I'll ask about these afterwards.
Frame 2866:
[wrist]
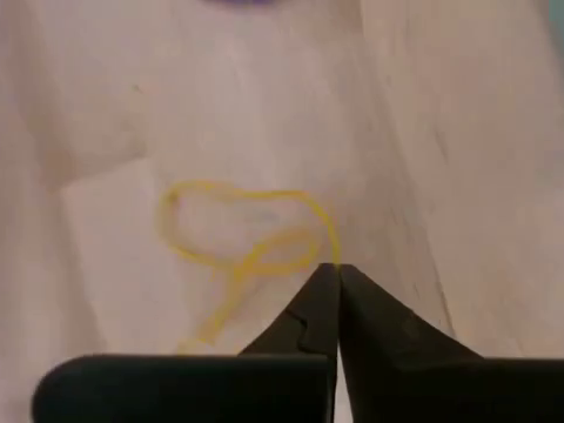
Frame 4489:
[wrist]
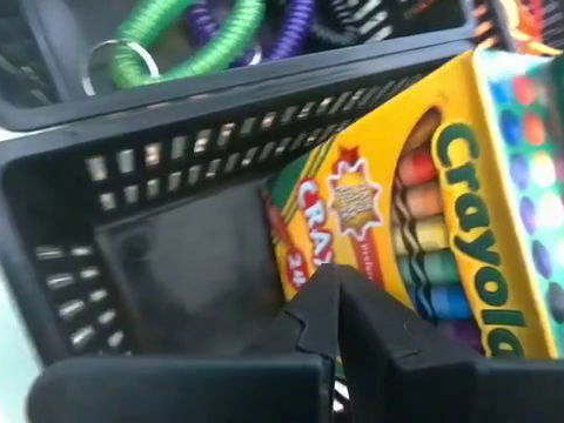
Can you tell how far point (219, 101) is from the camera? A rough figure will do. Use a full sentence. Point (219, 101) sits 9 cm from the camera.
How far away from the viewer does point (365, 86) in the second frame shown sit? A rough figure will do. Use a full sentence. The photo places point (365, 86) in the second frame shown at a depth of 12 cm.
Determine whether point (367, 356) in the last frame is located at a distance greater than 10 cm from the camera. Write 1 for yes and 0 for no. 0
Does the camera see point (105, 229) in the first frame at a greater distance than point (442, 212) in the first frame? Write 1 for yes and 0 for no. 1
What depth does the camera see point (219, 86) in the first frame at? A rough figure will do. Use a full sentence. The scene depth at point (219, 86) in the first frame is 15 cm.
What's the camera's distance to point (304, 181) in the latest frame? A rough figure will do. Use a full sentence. Measured from the camera, point (304, 181) in the latest frame is 12 cm away.
